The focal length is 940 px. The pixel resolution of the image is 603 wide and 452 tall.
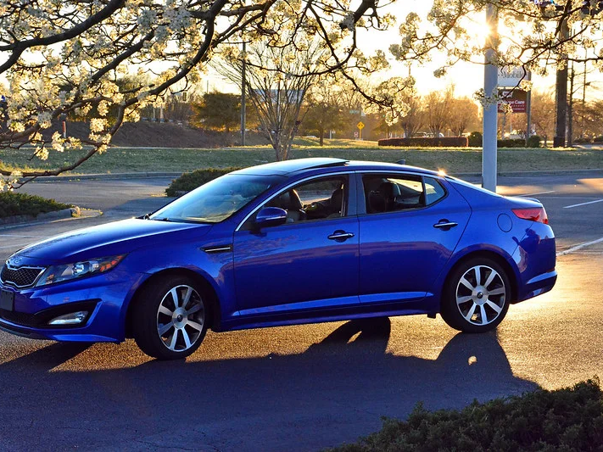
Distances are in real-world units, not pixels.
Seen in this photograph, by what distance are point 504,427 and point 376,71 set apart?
719cm

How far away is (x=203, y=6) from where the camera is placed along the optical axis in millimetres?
9696

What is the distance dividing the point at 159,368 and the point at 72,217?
1395 cm

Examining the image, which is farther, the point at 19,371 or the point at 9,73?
the point at 9,73

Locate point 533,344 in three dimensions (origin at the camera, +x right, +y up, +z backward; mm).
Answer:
(1993, -1022, -8077)

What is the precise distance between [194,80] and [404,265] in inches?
160

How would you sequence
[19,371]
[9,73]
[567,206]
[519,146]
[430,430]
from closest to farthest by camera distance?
[430,430] → [19,371] → [9,73] → [567,206] → [519,146]

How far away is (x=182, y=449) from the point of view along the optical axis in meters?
5.32

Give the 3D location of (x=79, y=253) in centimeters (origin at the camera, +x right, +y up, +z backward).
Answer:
(-171, -21, -718)

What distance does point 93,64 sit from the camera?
10.2m

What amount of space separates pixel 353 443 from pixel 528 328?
4414mm

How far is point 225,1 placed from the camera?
781cm

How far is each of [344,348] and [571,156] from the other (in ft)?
140

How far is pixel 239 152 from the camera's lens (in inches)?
2000

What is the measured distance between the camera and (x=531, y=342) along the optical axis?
819 cm

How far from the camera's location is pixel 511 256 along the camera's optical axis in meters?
8.59

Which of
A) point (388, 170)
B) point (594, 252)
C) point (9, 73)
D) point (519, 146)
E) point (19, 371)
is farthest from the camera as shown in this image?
point (519, 146)

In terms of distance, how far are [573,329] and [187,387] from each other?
3874 millimetres

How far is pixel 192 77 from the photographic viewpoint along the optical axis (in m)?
10.9

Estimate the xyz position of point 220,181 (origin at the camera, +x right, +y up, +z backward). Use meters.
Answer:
(-0.75, 0.42, -8.66)

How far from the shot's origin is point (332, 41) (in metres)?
11.1

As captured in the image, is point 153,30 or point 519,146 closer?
point 153,30

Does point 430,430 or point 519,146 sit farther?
point 519,146
